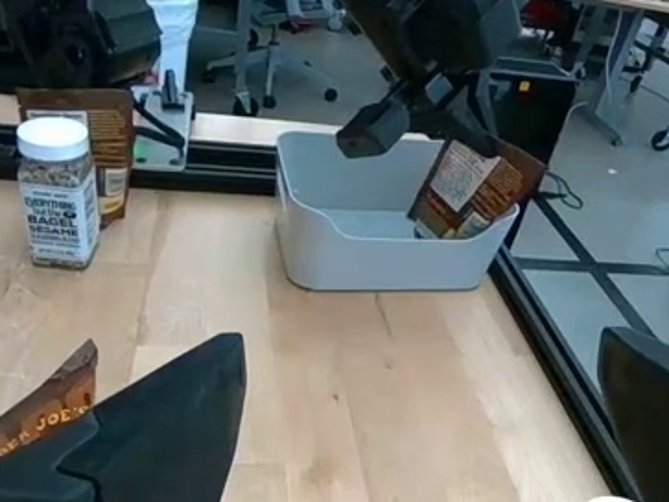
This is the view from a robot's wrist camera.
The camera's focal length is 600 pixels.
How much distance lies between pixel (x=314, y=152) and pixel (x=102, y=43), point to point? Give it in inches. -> 7.7 in.
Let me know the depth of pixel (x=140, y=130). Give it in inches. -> 23.6 in.
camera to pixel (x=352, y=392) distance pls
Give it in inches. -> 16.1 in.
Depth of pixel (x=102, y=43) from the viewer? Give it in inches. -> 18.8 in.
